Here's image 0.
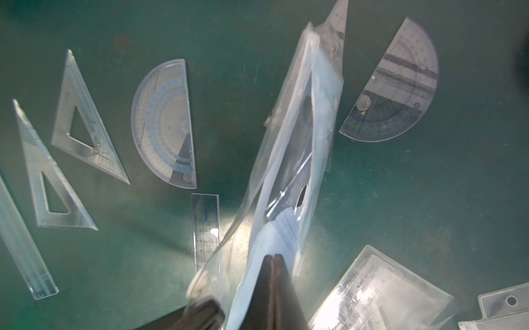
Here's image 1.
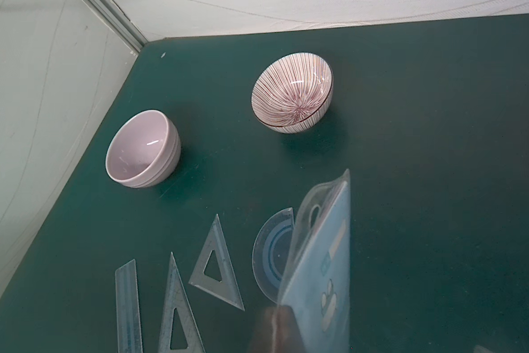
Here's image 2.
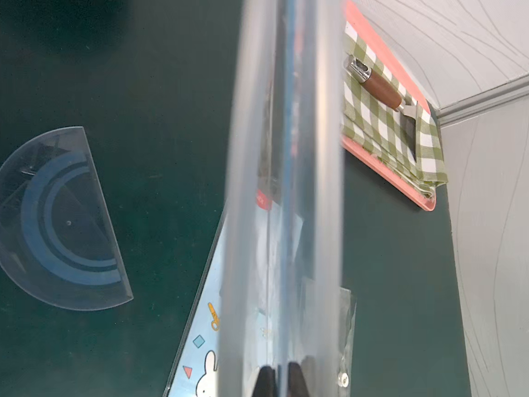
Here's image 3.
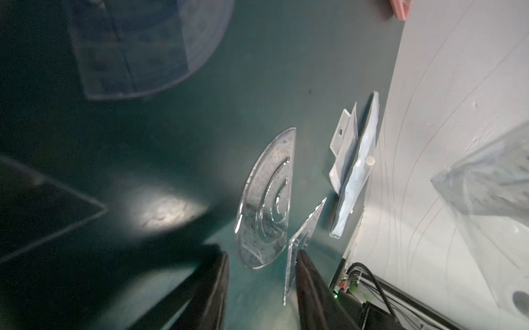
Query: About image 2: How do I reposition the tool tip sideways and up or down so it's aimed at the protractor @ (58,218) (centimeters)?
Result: Left: 12.3 centimetres, up: 0.6 centimetres
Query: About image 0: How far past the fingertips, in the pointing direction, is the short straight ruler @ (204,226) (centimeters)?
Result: About 7.0 centimetres
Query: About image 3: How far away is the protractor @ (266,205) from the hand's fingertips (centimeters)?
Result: About 3.2 centimetres
